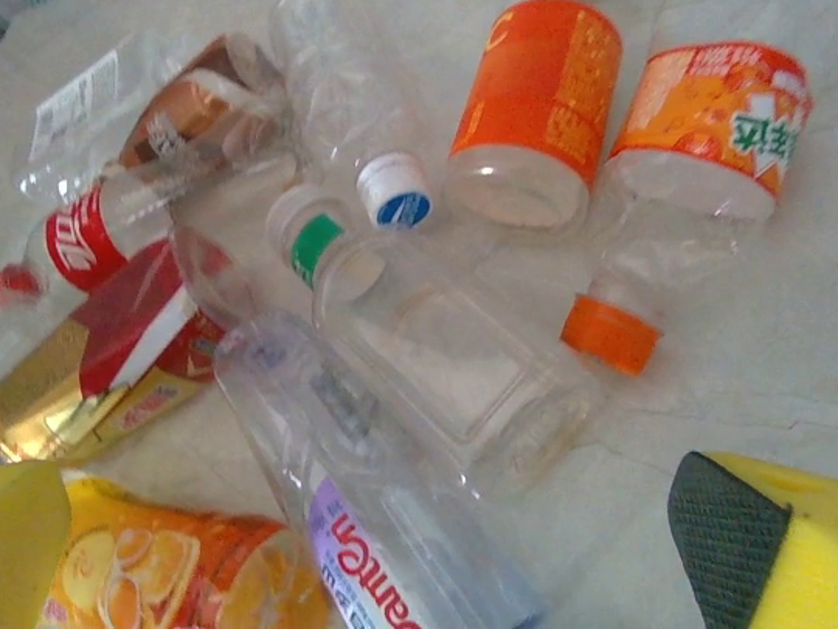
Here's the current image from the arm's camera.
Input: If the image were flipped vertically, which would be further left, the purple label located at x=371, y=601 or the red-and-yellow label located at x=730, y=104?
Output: the purple label
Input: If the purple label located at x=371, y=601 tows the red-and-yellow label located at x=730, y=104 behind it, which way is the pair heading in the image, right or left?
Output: left
